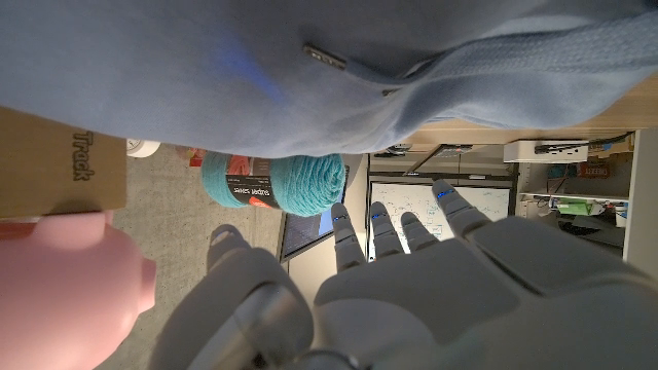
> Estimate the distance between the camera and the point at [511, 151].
582 mm
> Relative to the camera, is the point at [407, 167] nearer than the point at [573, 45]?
no
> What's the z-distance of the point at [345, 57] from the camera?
89 mm
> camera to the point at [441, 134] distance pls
539 mm
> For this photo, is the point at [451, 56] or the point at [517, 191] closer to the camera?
the point at [451, 56]
